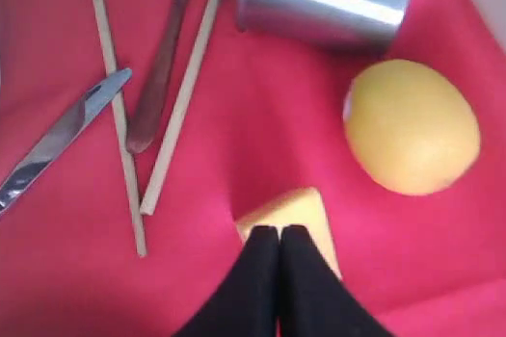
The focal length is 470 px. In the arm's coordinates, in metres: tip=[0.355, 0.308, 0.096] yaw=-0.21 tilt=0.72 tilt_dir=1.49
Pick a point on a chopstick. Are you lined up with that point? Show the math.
Chopstick: at (131, 194)
Going straight down, the gripper lands at: (300, 282)
Gap right in the picture ~ -0.088 m
Gap up in the picture ~ 0.043 m
Picture right, in the arm's axes = (cos(yaw), sin(yaw)) = (cos(-0.21), sin(-0.21)) = (0.978, -0.208)
Picture up, in the arm's axes = (-sin(yaw), cos(yaw)) = (0.208, 0.978)
Move = gap right * picture right + gap up * picture up = -0.088 * (0.978, -0.208) + 0.043 * (0.208, 0.978) = (-0.077, 0.060) m
Target = tip + move = (0.355, 0.308) + (-0.077, 0.060) = (0.278, 0.368) m
Distance to move = sqrt((-0.077)**2 + 0.060**2) = 0.098 m
Lined up (within 0.02 m)? 0.098 >= 0.02, so no
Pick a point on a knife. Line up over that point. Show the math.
Knife: at (82, 113)
Going straight down, the gripper lands at: (300, 282)
Gap right in the picture ~ -0.122 m
Gap up in the picture ~ 0.089 m
Picture right, in the arm's axes = (cos(yaw), sin(yaw)) = (cos(-0.21), sin(-0.21)) = (0.978, -0.208)
Picture up, in the arm's axes = (-sin(yaw), cos(yaw)) = (0.208, 0.978)
Move = gap right * picture right + gap up * picture up = -0.122 * (0.978, -0.208) + 0.089 * (0.208, 0.978) = (-0.101, 0.112) m
Target = tip + move = (0.355, 0.308) + (-0.101, 0.112) = (0.254, 0.420) m
Distance to move = sqrt((-0.101)**2 + 0.112**2) = 0.151 m
Lined up to begin with (within 0.02 m)? 0.151 >= 0.02, so no
